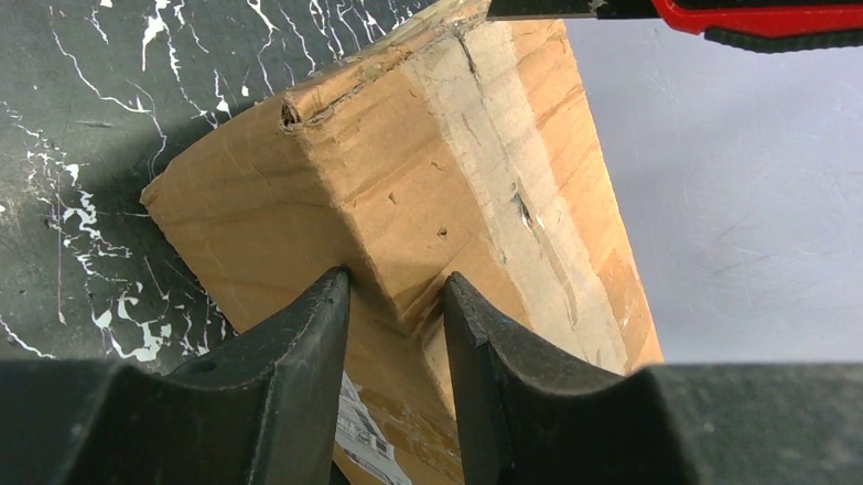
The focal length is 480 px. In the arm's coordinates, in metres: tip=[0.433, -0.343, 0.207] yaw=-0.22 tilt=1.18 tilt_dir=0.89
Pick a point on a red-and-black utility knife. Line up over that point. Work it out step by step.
Red-and-black utility knife: at (772, 4)
Spot straight below the gripper: (393, 281)
Gap right in the image ≈ 0.020 m
Gap up in the image ≈ 0.062 m
Image right, in the arm's axes = (cos(yaw), sin(yaw)) = (cos(-0.22), sin(-0.22)) = (0.976, -0.218)
Image up, in the arm's axes = (-sin(yaw), cos(yaw)) = (0.218, 0.976)
Move = gap right · image right + gap up · image up = 0.020 · (0.976, -0.218) + 0.062 · (0.218, 0.976) = (0.033, 0.056) m
Target = tip + move = (0.433, -0.343) + (0.033, 0.056) = (0.466, -0.287) m
Distance to move = √(0.033² + 0.056²) = 0.065 m
Already lined up (within 0.02 m)? 0.065 ≥ 0.02, so no
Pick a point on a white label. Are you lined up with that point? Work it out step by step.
White label: at (359, 438)
Spot straight below the gripper: (393, 281)
Gap right in the image ≈ 0.060 m, ignoring height (the point only appears left of the landing spot because of the viewpoint)
Gap up in the image ≈ -0.081 m
Image right, in the arm's axes = (cos(yaw), sin(yaw)) = (cos(-0.22), sin(-0.22)) = (0.976, -0.218)
Image up, in the arm's axes = (-sin(yaw), cos(yaw)) = (0.218, 0.976)
Move = gap right · image right + gap up · image up = 0.060 · (0.976, -0.218) + (-0.081) · (0.218, 0.976) = (0.041, -0.092) m
Target = tip + move = (0.433, -0.343) + (0.041, -0.092) = (0.474, -0.435) m
Distance to move = √(0.041² + (-0.092)²) = 0.101 m
Lined up (within 0.02 m)? 0.101 ≥ 0.02, so no
